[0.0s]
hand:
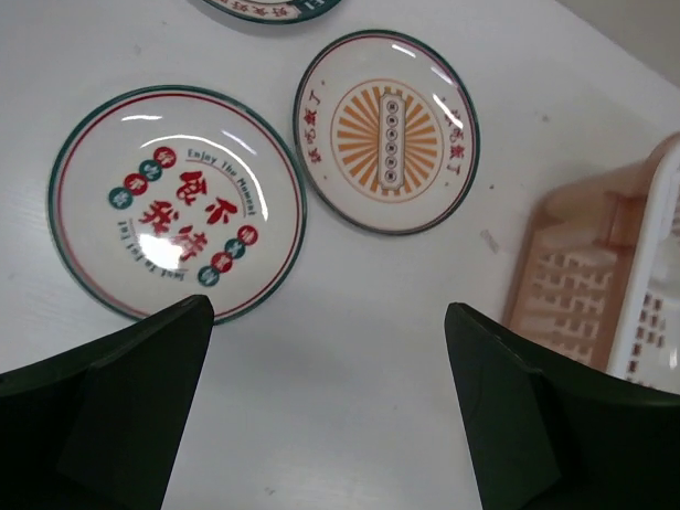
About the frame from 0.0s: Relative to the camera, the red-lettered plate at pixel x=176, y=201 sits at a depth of 36.5 cm.
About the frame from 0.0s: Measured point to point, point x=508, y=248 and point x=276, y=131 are 28.6 cm apart.
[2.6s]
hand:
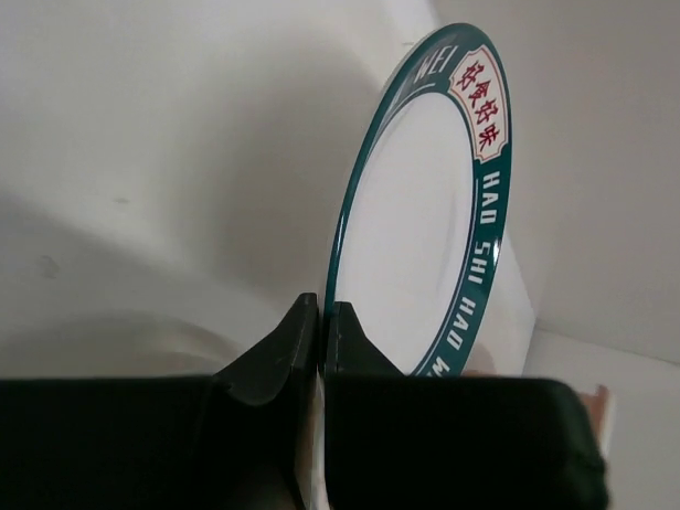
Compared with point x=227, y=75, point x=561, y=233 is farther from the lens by 37.7 cm.
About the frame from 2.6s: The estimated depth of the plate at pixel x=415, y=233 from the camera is 22.6 cm.
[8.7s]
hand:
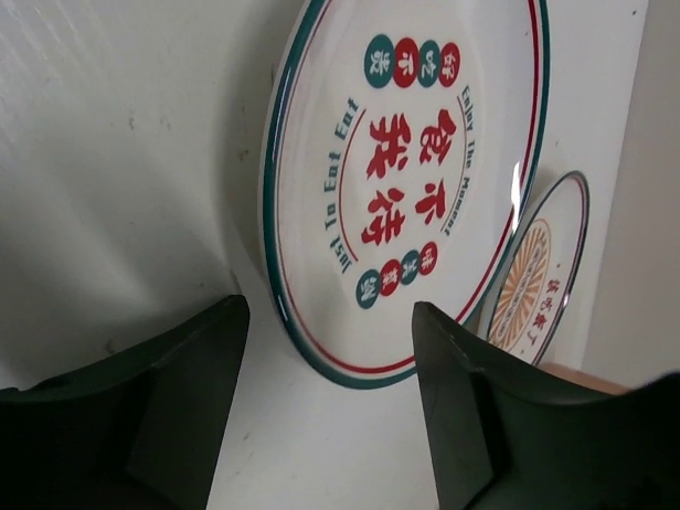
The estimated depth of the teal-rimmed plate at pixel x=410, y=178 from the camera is 19.6 cm.
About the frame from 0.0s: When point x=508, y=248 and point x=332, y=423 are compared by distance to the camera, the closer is point x=332, y=423.
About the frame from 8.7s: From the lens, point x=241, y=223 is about 14.0 cm away.
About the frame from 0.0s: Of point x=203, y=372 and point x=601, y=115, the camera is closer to point x=203, y=372.
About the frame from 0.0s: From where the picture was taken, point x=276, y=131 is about 37.7 cm away.
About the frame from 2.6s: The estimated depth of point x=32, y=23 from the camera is 12.8 cm.
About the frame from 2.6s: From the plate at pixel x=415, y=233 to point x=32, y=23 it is 17.2 cm.
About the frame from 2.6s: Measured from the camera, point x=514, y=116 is 40.4 cm away.
